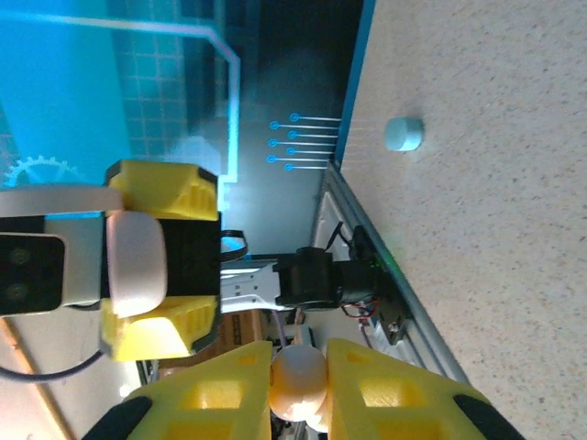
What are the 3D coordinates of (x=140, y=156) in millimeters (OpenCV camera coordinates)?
(-300, -132, 697)

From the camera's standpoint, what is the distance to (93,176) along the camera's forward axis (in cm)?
70.2

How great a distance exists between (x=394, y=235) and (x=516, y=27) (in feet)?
0.90

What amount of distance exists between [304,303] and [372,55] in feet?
1.29

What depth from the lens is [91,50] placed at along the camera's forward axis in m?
0.58

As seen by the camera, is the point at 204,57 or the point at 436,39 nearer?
the point at 436,39

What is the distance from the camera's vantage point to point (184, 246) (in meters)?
0.21

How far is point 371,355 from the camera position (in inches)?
3.08

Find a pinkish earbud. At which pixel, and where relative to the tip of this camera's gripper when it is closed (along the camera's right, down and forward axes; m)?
(298,383), offset (-0.001, 0.002, -0.011)

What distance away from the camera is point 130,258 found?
0.396 feet

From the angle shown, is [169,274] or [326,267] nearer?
[169,274]

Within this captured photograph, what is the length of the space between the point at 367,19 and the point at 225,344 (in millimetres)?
1847

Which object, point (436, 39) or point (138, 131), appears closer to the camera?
point (436, 39)

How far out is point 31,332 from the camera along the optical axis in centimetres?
252.5

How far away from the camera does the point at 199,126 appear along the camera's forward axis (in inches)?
26.98

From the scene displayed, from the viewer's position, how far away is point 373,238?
0.56 m

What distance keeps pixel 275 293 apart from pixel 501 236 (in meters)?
0.29

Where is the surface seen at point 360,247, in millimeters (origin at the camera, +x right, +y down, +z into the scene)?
(108, 40, 587)
